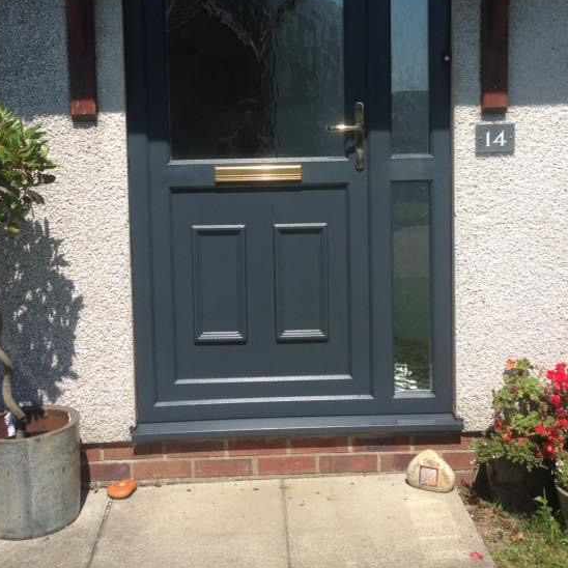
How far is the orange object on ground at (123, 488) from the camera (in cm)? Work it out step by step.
Edges: (106, 492), (137, 486)
True span ≈ 13.9 cm
Span in the image = √((137 - 106)² + (492 - 486)²) = 32 px
Focal length ≈ 810 px
Depth = focal length × true span / span in the image = 810 × 13.9 / 32 = 351.8 cm
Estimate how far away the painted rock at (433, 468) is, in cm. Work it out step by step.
Edges: (405, 474), (454, 474)
True span ≈ 21.4 cm
Span in the image = 454 - 405 = 49 px
Depth = focal length × true span / span in the image = 810 × 21.4 / 49 = 353.8 cm
